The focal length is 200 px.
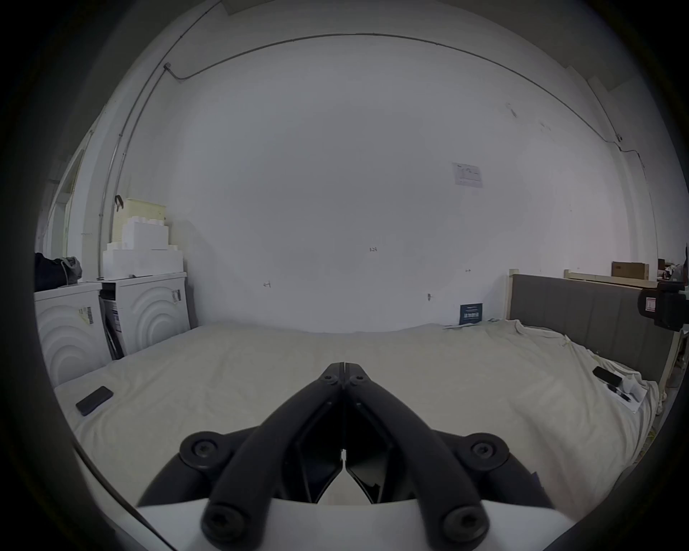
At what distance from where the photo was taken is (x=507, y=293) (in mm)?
1090

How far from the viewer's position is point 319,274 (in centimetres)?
118.7

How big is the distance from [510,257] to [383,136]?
120.6cm

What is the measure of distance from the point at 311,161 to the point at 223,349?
3.840ft

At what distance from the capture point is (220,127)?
1143 millimetres

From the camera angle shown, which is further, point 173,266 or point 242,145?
point 242,145

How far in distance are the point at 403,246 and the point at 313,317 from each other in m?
0.68

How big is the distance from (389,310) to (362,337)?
26.5 cm

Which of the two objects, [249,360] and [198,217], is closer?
[249,360]

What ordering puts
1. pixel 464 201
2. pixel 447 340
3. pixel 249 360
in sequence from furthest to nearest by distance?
pixel 464 201, pixel 447 340, pixel 249 360

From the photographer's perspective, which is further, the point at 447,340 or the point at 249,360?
the point at 447,340

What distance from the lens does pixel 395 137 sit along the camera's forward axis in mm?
1109

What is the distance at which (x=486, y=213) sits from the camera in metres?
1.12

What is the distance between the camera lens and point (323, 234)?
3.845 feet

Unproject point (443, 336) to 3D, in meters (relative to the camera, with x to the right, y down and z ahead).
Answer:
(0.505, 0.313, 0.948)

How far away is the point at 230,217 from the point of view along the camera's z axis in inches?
46.84

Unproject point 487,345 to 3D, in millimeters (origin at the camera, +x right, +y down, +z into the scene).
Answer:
(650, 318, 750)

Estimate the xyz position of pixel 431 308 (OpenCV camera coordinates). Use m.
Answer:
(0.530, 0.198, 1.171)

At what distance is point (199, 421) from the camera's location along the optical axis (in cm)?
33.6

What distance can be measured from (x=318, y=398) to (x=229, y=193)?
4.880ft

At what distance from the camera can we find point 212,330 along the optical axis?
3.300 ft

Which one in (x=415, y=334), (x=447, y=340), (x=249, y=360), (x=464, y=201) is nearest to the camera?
(x=249, y=360)

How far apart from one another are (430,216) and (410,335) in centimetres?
71.2
